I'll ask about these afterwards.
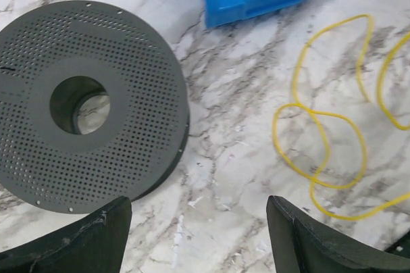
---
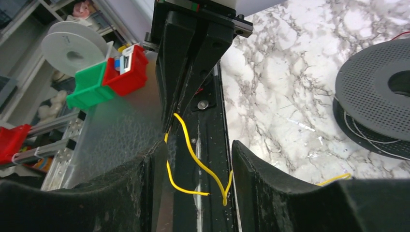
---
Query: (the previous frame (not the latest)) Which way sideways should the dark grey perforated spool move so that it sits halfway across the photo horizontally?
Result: right
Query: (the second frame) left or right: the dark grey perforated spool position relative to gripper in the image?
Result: right
